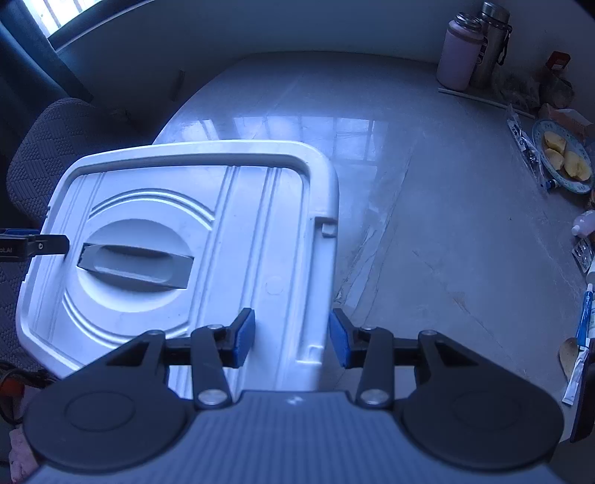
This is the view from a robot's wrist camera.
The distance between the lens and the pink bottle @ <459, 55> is 38 cm.
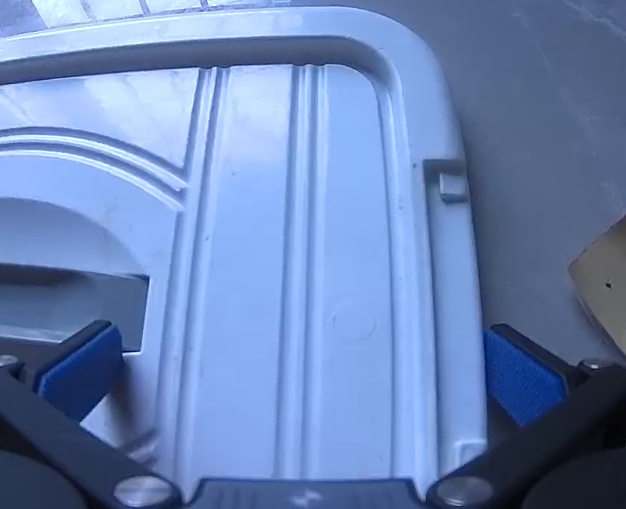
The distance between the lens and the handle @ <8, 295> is 15 cm.
